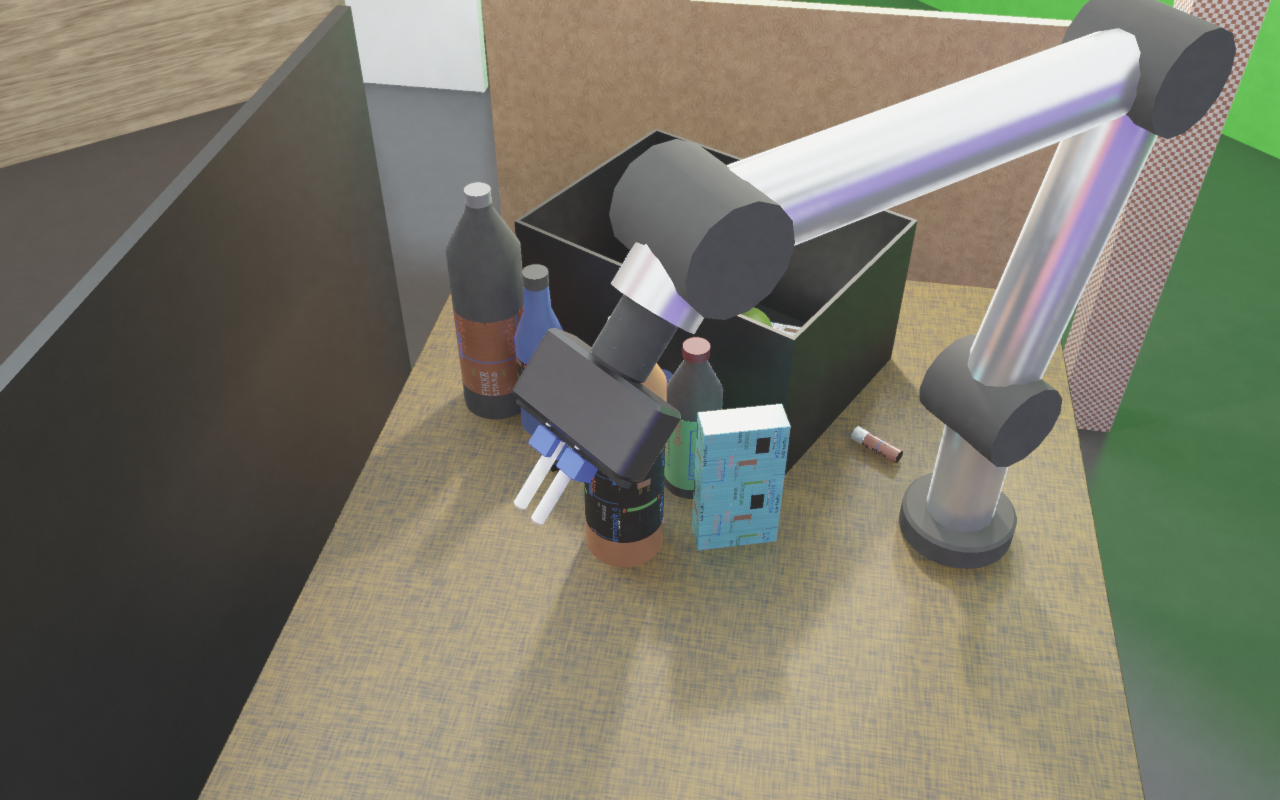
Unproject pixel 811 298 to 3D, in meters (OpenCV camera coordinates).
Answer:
(0.238, -0.141, 1.578)

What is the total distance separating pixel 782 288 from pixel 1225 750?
122.6 centimetres

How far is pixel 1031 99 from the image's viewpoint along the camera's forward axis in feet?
2.985

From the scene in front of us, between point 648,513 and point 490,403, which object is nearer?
point 648,513

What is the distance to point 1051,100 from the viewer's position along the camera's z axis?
3.006ft

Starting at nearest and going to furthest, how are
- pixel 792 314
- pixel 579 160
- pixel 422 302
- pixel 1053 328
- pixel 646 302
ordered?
pixel 646 302
pixel 1053 328
pixel 792 314
pixel 579 160
pixel 422 302

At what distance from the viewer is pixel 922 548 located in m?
1.277

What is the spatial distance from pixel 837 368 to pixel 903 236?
18.1 cm

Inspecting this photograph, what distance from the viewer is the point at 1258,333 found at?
9.664 feet

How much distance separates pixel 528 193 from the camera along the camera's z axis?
1.906 meters

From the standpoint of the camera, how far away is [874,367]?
150.9 centimetres

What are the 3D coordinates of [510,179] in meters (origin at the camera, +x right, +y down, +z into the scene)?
(-0.216, -0.367, 1.894)

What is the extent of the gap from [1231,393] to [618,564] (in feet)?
6.889

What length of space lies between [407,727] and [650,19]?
107.2 centimetres

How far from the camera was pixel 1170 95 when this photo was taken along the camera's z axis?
3.109 feet

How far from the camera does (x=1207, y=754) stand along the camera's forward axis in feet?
6.630
